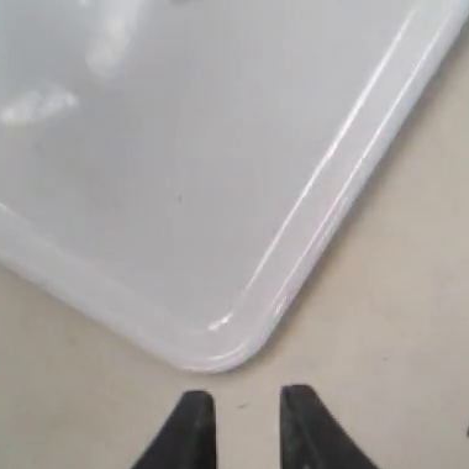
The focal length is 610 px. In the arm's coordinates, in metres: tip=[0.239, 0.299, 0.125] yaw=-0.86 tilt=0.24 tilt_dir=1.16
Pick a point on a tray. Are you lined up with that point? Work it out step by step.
Tray: at (162, 159)
Going straight down, the gripper lands at: (272, 312)
Error right in the image ≈ -0.046 m
Error up in the image ≈ 0.059 m
Image right, in the arm's axes = (cos(yaw), sin(yaw)) = (cos(-0.86), sin(-0.86)) = (0.652, -0.758)
Image up, in the arm's axes = (-sin(yaw), cos(yaw)) = (0.758, 0.652)
Move = error right × image right + error up × image up = -0.046 × (0.652, -0.758) + 0.059 × (0.758, 0.652) = (0.015, 0.073) m
Goal = tip + move = (0.239, 0.299) + (0.015, 0.073) = (0.254, 0.372) m
Distance to move = √(0.015² + 0.073²) = 0.075 m
Lined up (within 0.02 m)? 0.075 ≥ 0.02, so no
